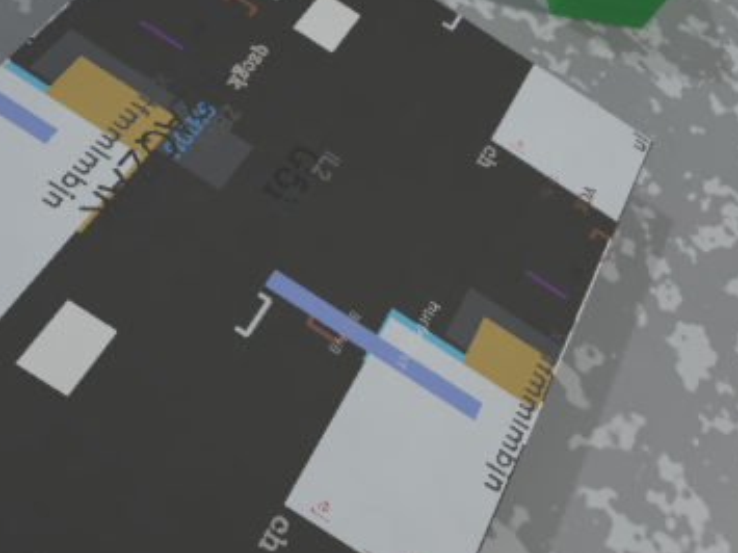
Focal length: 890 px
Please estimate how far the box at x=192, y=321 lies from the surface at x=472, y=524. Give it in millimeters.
~68 millimeters
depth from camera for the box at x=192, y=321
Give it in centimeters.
~17.4 centimeters
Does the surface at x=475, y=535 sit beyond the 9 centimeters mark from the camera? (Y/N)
Y
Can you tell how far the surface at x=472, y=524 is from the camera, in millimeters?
~175 millimeters
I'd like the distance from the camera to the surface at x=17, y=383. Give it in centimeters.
~15.7 centimeters
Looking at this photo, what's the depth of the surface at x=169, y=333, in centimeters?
~17.1 centimeters
